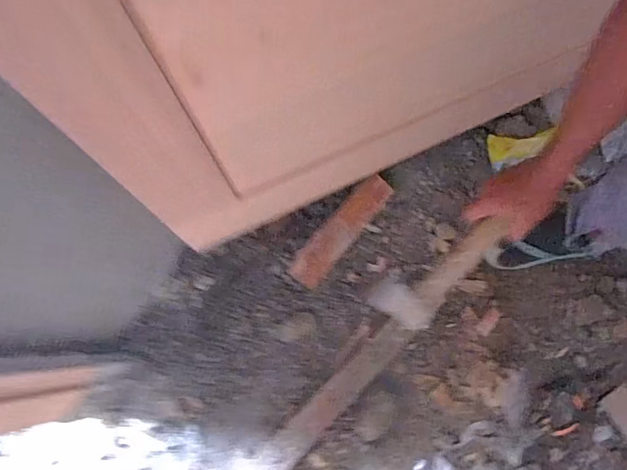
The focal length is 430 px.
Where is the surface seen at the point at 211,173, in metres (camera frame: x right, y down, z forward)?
(-0.146, -0.088, 0.640)

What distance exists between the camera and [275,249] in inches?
36.66

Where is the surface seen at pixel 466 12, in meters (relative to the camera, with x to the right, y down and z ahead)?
(0.216, -0.314, 0.594)

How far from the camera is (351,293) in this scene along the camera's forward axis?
0.911 metres

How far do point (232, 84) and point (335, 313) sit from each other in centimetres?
53.7

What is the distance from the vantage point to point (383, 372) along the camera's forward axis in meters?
0.867

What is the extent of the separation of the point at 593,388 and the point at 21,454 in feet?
3.694

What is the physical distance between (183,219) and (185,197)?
0.055 m

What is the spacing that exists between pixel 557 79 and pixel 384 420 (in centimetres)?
77.9

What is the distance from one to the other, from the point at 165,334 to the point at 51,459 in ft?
1.002

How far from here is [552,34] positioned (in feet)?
2.399

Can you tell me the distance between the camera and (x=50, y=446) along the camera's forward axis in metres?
0.877

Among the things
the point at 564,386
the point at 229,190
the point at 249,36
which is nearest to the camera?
the point at 249,36

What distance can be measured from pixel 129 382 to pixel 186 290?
0.651ft

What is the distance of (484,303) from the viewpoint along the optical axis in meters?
0.881

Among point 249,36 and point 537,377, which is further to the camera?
point 537,377

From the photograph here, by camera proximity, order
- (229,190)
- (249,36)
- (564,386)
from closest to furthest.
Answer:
(249,36), (229,190), (564,386)

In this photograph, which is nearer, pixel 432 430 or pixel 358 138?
pixel 358 138

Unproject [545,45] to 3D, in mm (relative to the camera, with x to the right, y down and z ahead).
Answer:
(421, -344, 749)

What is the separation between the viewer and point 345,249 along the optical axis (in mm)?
932

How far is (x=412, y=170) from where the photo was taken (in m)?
0.946

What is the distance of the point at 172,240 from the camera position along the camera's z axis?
2.513 feet

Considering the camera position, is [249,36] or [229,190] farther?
[229,190]
